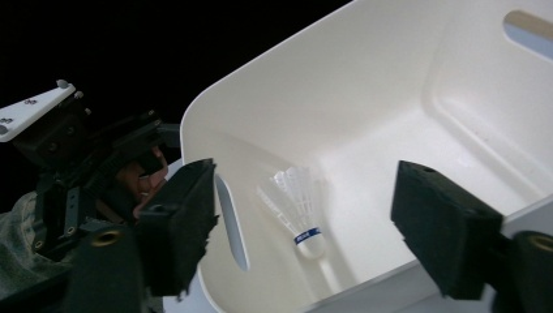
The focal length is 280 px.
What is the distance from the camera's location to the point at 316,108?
0.915 ft

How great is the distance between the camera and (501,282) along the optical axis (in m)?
0.067

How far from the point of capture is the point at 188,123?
220mm

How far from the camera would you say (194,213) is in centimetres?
8.6

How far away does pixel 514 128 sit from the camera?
24.9cm

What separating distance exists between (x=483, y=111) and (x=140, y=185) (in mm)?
347

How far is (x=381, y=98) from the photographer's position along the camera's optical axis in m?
0.295

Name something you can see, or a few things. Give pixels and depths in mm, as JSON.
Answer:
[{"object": "bin", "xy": [391, 98], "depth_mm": 300}, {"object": "white shuttlecock", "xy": [295, 196], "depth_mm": 276}]

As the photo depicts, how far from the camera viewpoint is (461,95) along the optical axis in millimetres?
285

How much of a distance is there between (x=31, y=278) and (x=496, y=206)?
431 mm

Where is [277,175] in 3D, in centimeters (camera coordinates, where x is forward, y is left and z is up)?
(28.9, -0.1, -1.9)

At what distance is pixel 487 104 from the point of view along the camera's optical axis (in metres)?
0.264

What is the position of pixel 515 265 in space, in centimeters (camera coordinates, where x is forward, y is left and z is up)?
(6.2, -5.3, -2.4)

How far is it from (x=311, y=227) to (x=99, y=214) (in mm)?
189

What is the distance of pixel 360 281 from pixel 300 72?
0.617 ft

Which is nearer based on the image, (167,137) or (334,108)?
(167,137)

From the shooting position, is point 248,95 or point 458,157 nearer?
point 248,95

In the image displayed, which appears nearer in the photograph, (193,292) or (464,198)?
(464,198)
